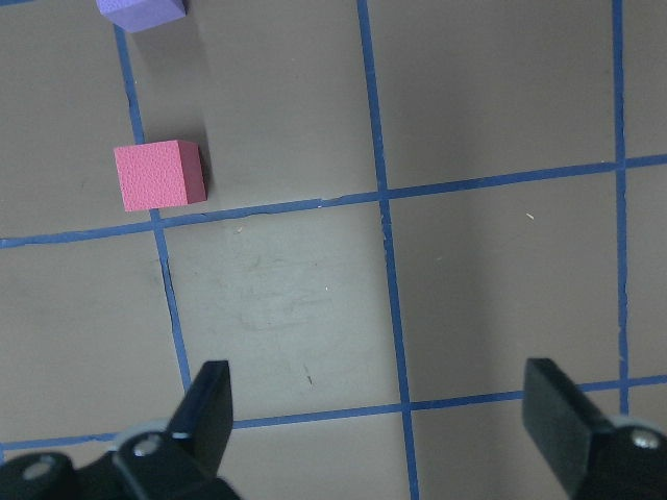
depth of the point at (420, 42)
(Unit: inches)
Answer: 19 in
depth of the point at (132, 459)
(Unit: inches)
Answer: 4 in
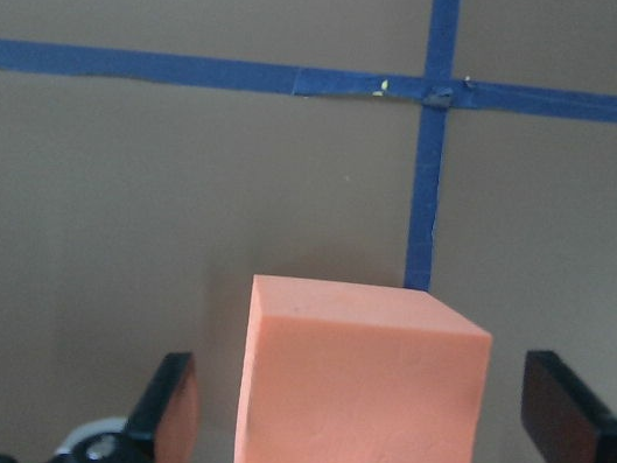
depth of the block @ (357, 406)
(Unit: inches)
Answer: 5 in
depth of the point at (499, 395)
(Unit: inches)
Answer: 8 in
